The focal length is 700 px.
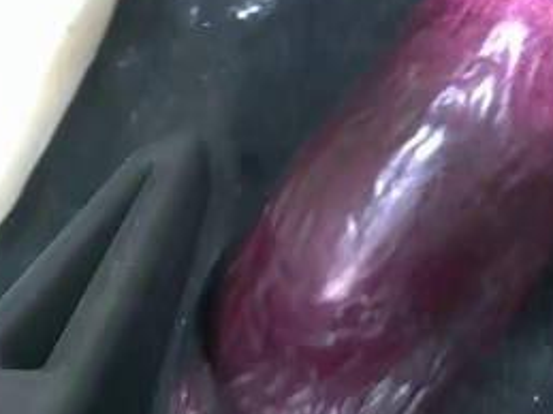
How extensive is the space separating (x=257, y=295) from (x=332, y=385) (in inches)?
0.66

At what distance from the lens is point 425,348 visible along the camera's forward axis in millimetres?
99

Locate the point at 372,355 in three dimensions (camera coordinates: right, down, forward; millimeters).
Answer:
(14, 21, 98)

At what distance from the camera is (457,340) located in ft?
0.329

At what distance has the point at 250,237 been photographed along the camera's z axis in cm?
11.0

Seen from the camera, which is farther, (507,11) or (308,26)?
(308,26)

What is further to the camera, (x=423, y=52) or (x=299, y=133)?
(x=299, y=133)

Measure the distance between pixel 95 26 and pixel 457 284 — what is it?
79mm

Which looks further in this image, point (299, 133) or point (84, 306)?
point (299, 133)

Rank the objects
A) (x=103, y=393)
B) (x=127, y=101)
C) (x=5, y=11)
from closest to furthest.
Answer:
(x=103, y=393)
(x=5, y=11)
(x=127, y=101)

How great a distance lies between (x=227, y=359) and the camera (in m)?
0.107

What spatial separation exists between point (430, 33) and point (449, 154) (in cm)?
1.9

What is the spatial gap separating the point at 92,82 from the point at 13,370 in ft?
0.236

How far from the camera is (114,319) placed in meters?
0.091

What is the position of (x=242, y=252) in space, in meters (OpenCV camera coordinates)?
(-0.005, 0.007, 0.110)

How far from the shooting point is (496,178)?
3.68 inches

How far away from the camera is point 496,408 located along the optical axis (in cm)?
13.7

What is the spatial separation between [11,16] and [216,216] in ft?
0.165

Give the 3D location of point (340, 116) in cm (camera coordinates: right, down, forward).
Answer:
(1.0, -1.4, 10.4)

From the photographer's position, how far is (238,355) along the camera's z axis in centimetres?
10.6

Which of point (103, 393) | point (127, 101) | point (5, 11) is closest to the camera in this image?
point (103, 393)

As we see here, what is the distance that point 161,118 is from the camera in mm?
142

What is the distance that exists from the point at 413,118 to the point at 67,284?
5.0 centimetres
